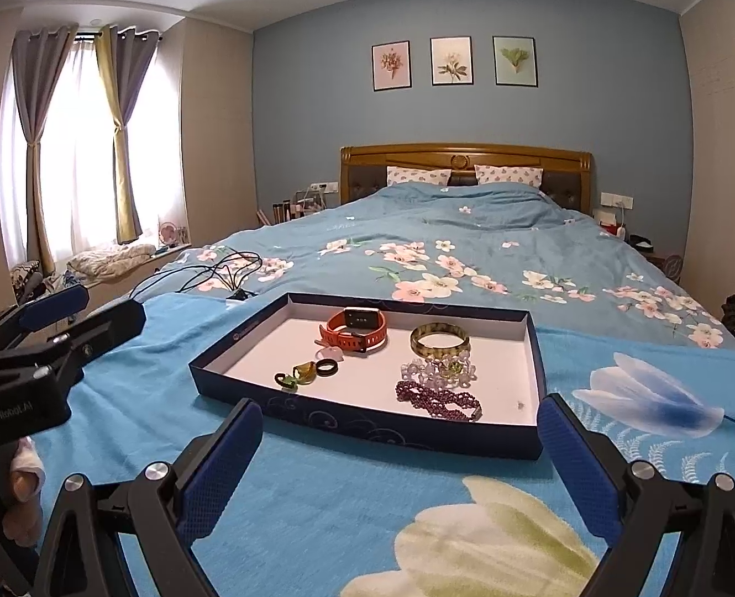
Question: Estimate the distance from the camera to the surface at (597, 292). (Unit: cm) No need to be exact. Leave out the unit.
Answer: 69

Question: Tell me which of the surface at (589, 178) and the surface at (258, 521) is more distant from the lens.
Answer: surface at (589, 178)

Question: Find the depth of the surface at (221, 279). (Unit: cm) No need to be exact. Leave out the unit.
Answer: 92

Question: What depth does the camera see the surface at (196, 120) at, in cm? No need to be exact. Leave out the unit.
Answer: 215

